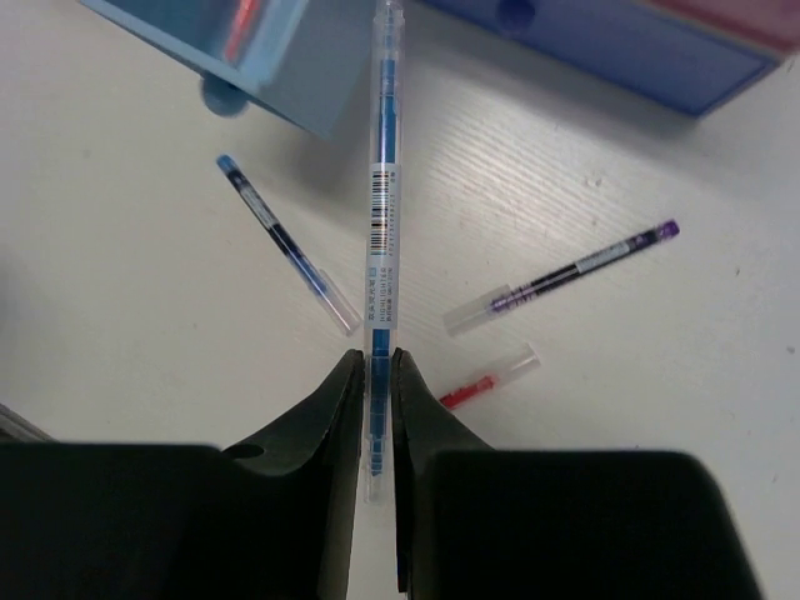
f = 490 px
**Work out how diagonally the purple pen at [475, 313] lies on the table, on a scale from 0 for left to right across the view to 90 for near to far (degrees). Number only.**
26

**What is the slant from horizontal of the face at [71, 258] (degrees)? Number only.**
0

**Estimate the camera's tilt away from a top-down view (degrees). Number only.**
11

